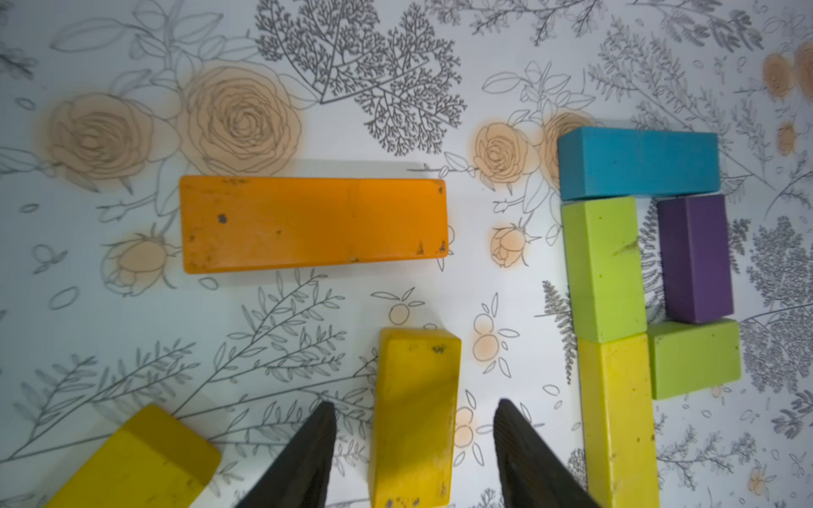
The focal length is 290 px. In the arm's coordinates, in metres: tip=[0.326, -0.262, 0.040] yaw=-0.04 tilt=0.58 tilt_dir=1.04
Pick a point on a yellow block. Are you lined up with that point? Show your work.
Yellow block: at (415, 382)
Where the gripper would land: (402, 400)
Error right in the picture ~ 0.005 m
Error up in the picture ~ 0.006 m
Picture right, in the arm's axes = (cos(yaw), sin(yaw)) = (cos(-0.04), sin(-0.04)) = (0.999, -0.040)
Picture up, in the arm's axes = (-sin(yaw), cos(yaw)) = (0.040, 0.999)
Move = error right * picture right + error up * picture up = 0.005 * (0.999, -0.040) + 0.006 * (0.040, 0.999) = (0.005, 0.006) m
Target = tip + move = (0.326, -0.262) + (0.005, 0.006) = (0.331, -0.256) m
Distance to move = sqrt(0.005**2 + 0.006**2) = 0.008 m
Lined up (within 0.02 m)? 0.008 < 0.02, so yes
